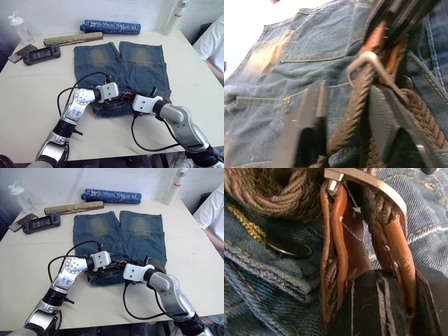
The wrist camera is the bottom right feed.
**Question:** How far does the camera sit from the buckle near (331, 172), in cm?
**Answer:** about 9.4 centimeters

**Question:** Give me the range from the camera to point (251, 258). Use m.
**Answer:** about 0.097 meters

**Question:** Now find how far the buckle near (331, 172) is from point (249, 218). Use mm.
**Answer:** about 32 millimeters

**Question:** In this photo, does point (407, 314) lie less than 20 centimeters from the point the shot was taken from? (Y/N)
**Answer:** Y

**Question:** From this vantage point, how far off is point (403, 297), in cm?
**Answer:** about 7.8 centimeters

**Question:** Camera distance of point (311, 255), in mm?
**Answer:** about 109 millimeters

